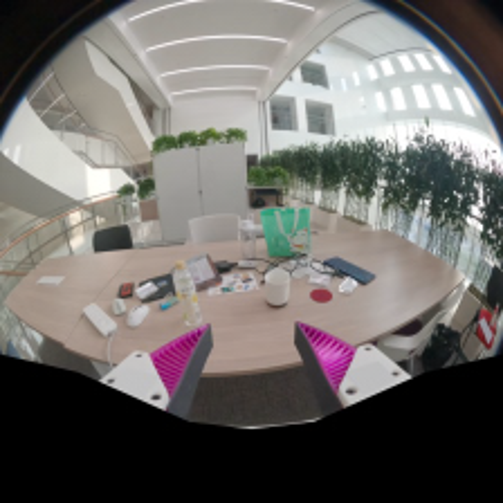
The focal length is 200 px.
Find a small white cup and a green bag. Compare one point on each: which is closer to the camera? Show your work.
Small white cup: at (279, 286), depth ≈ 64.4 cm
Green bag: at (286, 232), depth ≈ 102.0 cm
Comparison: 64.4 < 102.0
Closer: small white cup
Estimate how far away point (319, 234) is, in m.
1.41
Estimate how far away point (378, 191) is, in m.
2.59
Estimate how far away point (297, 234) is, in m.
1.02
